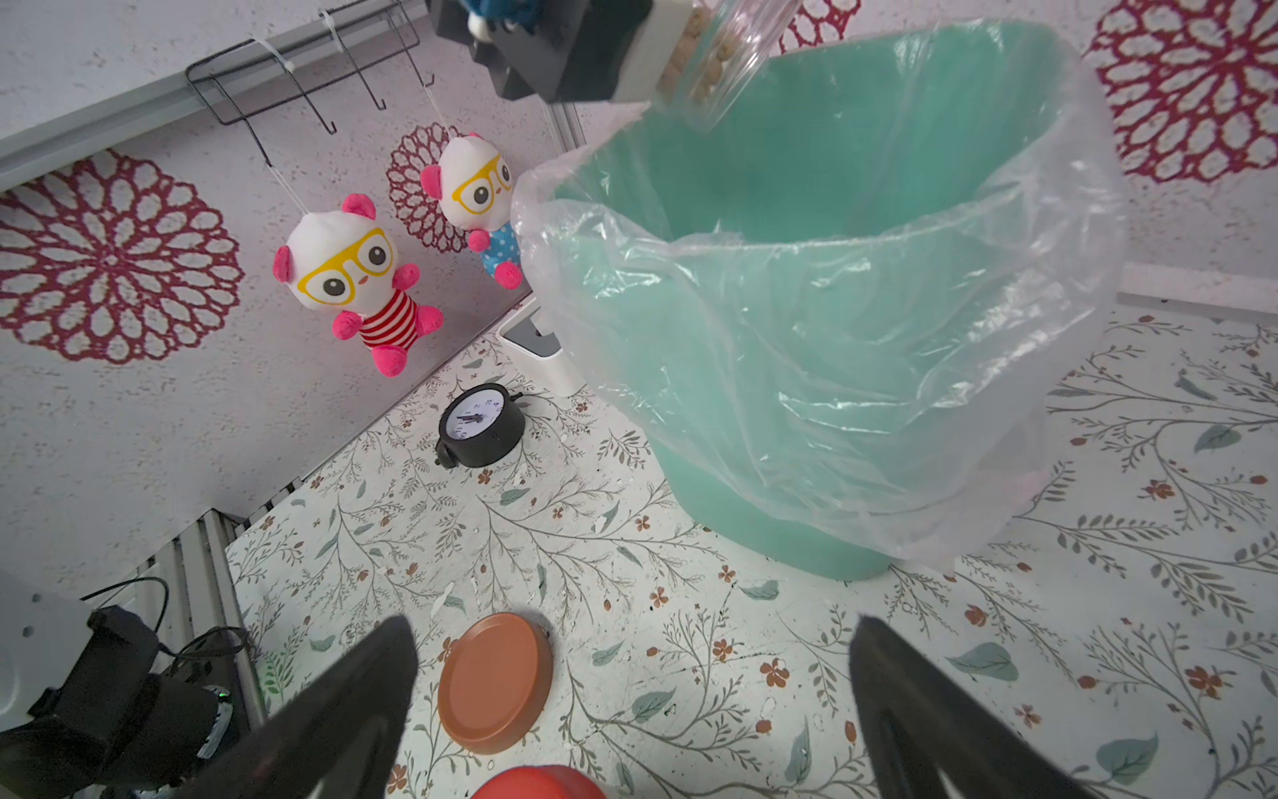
depth at the black alarm clock = 49.8 centimeters.
distance between the brown lid seen at (494, 684) and the black alarm clock seen at (481, 423) = 25.1 centimeters.
the black alarm clock width = 9.7 centimeters.
